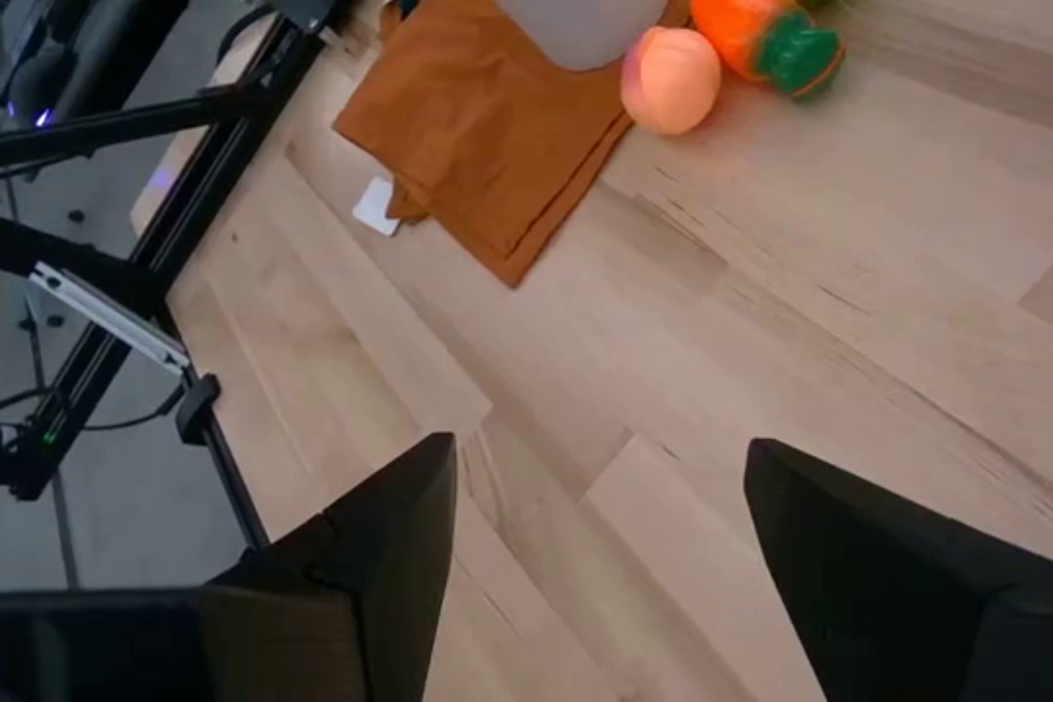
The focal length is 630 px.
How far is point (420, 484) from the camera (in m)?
0.083
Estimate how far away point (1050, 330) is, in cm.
23.0
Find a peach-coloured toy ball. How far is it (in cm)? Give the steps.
Position in the image: (671, 67)
Opposite edges: (623, 80), (720, 80)
Apparent span = 720 - 623 = 97 px
Physical span ~ 4.8 cm
Distance from the camera = focal length * physical span / apparent span = 630 * 4.8 / 97 = 31.2 cm
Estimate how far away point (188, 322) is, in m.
0.598
